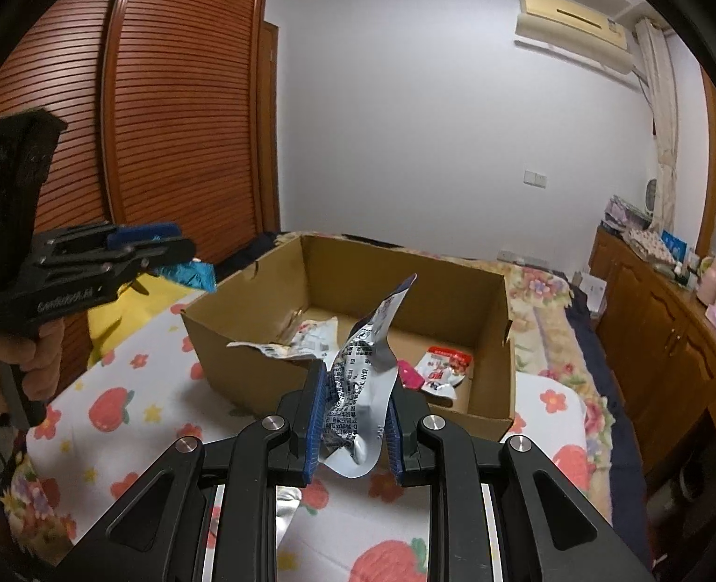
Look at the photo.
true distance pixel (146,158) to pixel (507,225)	81 in
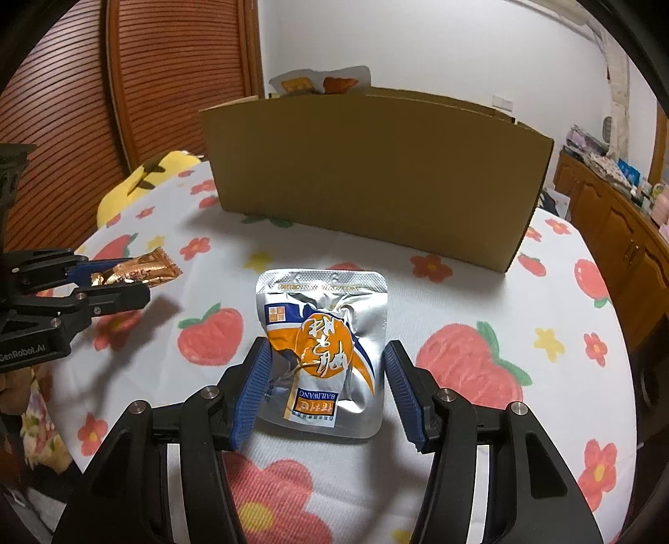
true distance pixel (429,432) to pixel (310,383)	2 in
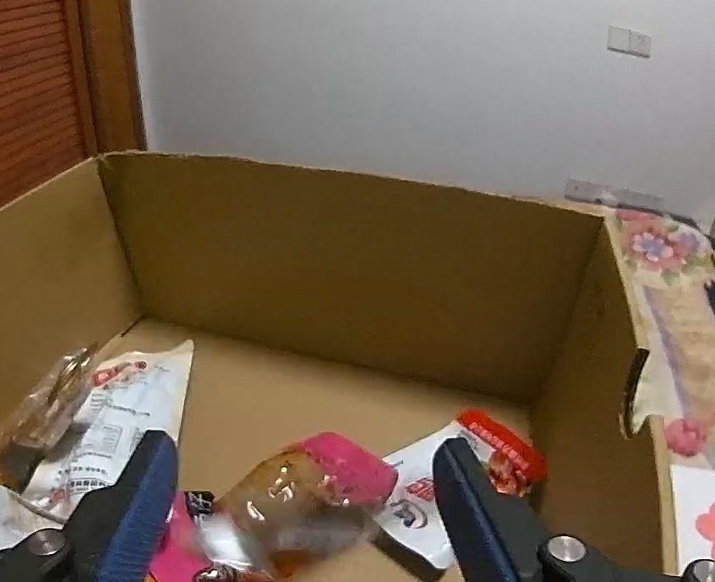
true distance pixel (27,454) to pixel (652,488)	9 in
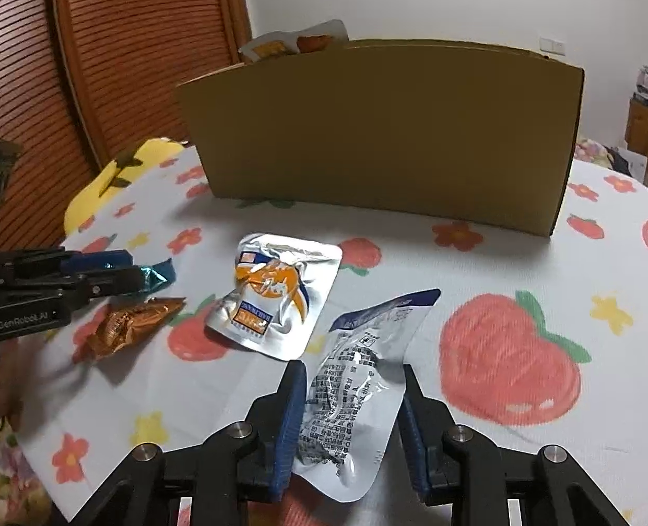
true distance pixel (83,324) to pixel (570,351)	13 in
